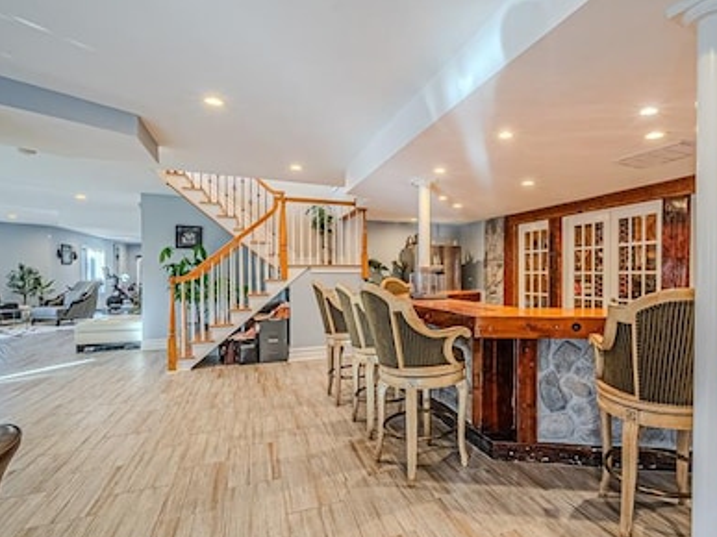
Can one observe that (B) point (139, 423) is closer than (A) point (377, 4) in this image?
No

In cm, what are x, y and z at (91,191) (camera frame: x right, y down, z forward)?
(-412, -125, 778)

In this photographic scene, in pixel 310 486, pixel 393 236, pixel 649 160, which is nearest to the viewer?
pixel 310 486

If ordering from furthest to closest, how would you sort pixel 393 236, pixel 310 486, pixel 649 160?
pixel 393 236, pixel 649 160, pixel 310 486

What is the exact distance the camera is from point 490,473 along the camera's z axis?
2.38 meters

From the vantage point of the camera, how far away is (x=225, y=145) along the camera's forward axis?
451 cm

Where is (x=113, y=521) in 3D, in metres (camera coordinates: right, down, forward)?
(-1.14, 1.25, 2.30)

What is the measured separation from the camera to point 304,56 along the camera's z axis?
8.45 ft

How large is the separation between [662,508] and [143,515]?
105 inches

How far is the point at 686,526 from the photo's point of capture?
166cm

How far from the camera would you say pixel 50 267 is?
13.4m

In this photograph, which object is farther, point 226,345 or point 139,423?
point 226,345

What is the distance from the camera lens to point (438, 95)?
256 cm

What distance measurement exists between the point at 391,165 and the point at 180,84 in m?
1.68

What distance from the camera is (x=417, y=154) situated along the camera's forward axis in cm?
341

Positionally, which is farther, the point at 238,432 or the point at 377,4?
the point at 238,432

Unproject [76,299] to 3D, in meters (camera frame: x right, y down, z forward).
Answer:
(-6.11, 0.71, 10.94)

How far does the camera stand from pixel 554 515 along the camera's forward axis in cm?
187

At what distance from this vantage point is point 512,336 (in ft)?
7.44

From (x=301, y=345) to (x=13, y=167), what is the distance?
4.25 m

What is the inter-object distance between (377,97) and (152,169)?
127 inches

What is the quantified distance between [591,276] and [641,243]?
0.89 meters

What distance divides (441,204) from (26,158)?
16.6 feet
